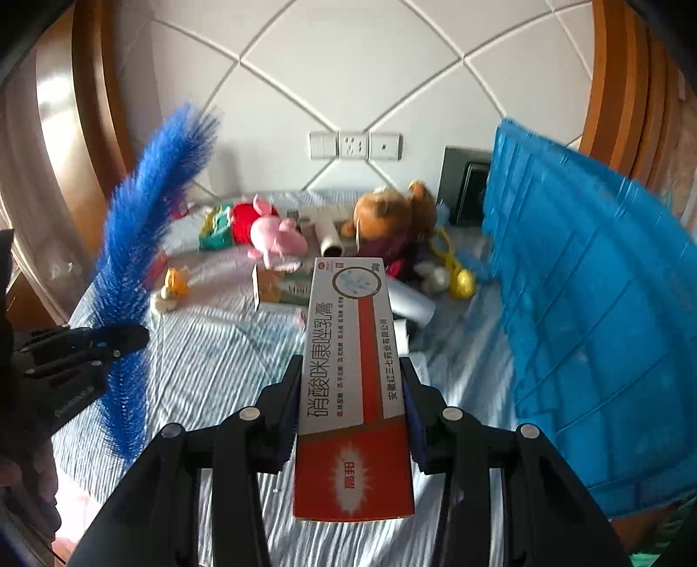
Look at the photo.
**Question:** How much is the distance from the spot at <458, 251> to the spot at <412, 305>? Report lengths in cm.
**Answer:** About 23.4 cm.

**Question:** the spot at <546, 429> further from lens than the spot at <444, 366>
(Y/N)
**Answer:** N.

**Question:** What depth would a depth sensor at the camera report for the spot at <445, 456>? Report lengths in cm.
**Answer:** About 6.3 cm.

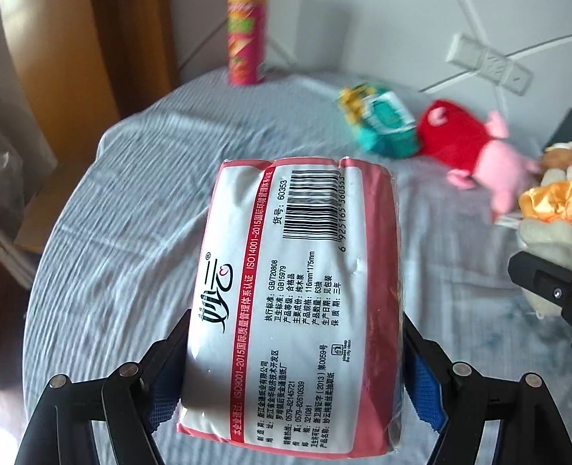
**Question:** How much is the distance from the spot at <267, 222> to the spot at <390, 299>? Report lengths in cm.
**Answer:** About 4.8 cm.

**Question:** the spot at <230, 174> further from lens than the spot at <390, 299>
(Y/N)
**Answer:** Y.

**Question:** What depth would a depth sensor at the camera report for the spot at <482, 267>? Report lengths in cm.
**Answer:** About 27.1 cm.

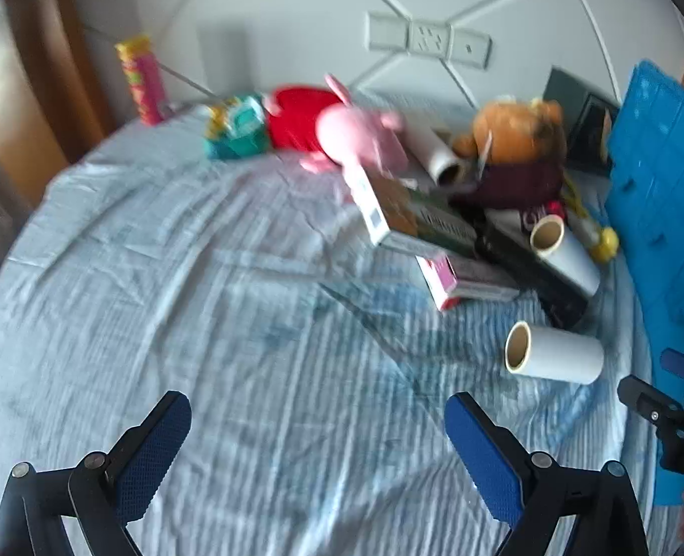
**Question:** How much is the distance from the spot at <313, 509> to the spot at <542, 362>? Report lengths in cm.
**Answer:** About 21.7 cm.

**Question:** the spot at <439, 70> further from lens than the spot at <358, 392>
(Y/N)
**Answer:** Y.

**Question:** What depth would a depth sensor at the camera report for the spot at <542, 362>? Report lengths in cm.
**Answer:** About 21.4 cm.

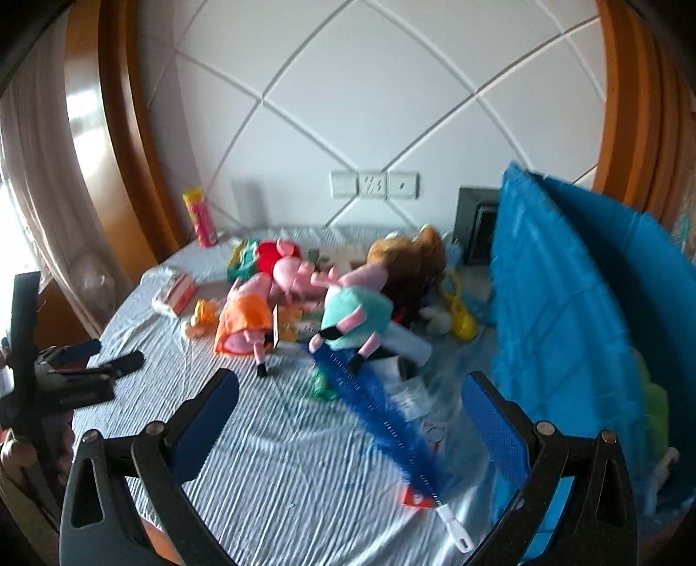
**Question:** How much is the distance from the spot at <469, 87> to the spot at <545, 377>? Report lengths in cm.
**Answer:** About 71.0 cm.

**Question:** the spot at <171, 140> further from lens than the spot at <545, 377>
(Y/N)
**Answer:** Y.

**Question:** What depth would a depth sensor at the camera report for the spot at <372, 189>? Report lengths in cm.
**Answer:** About 75.0 cm.

